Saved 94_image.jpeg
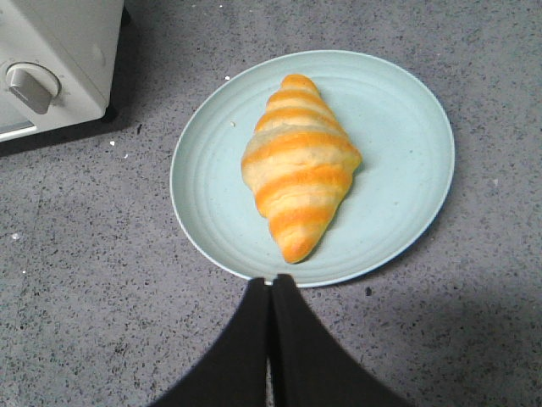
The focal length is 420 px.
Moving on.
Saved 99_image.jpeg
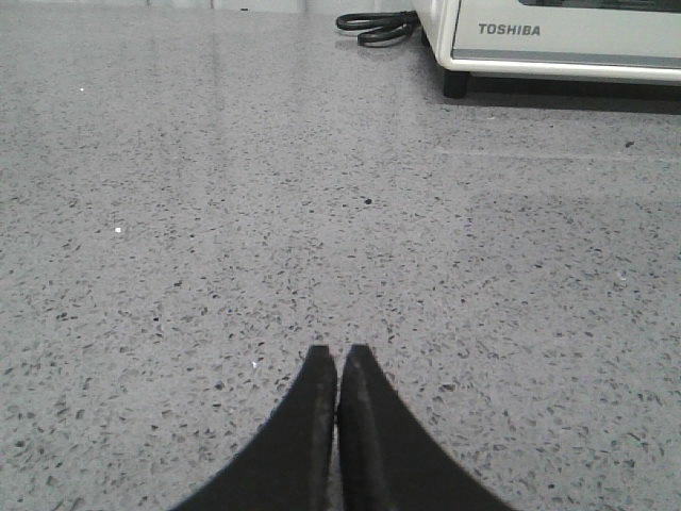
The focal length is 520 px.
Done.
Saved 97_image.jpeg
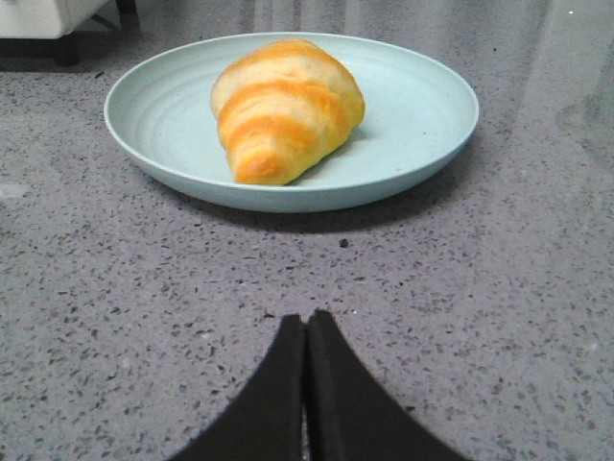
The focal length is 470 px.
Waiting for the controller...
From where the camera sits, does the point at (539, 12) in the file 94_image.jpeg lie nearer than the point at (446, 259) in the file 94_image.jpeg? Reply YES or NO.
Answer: NO.
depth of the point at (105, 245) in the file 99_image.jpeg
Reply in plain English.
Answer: Roughly 8.9 inches from the viewpoint.
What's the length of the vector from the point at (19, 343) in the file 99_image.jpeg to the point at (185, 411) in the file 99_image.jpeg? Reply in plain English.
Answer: Straight line: 2.7 inches.
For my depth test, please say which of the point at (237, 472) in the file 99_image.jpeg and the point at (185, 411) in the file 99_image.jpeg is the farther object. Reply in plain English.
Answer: The point at (185, 411) in the file 99_image.jpeg is further.
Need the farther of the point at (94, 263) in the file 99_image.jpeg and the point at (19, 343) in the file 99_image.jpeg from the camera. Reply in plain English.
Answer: The point at (94, 263) in the file 99_image.jpeg, by depth.
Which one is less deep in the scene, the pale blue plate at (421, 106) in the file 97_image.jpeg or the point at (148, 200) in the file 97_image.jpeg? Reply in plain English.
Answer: Should be the point at (148, 200) in the file 97_image.jpeg.
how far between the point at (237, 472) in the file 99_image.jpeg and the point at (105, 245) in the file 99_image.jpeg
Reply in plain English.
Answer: Close to 7.3 inches.
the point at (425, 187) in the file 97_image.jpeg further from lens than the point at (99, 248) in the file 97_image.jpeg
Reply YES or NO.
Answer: YES.
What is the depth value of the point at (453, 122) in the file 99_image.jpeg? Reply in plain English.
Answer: The depth is 13.7 inches.
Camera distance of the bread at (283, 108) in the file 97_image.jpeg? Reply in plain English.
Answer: Looks like 8.9 inches.
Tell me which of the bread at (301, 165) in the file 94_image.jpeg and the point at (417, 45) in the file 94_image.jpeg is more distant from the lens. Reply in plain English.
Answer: The point at (417, 45) in the file 94_image.jpeg is further.
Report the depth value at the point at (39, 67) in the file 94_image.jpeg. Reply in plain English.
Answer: Depth: 12.0 inches.
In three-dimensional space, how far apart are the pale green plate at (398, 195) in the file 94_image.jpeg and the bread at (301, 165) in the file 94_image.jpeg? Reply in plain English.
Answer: Roughly 2.9 inches in a straight line.
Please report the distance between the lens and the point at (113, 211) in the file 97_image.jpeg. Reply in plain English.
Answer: That's 8.6 inches.
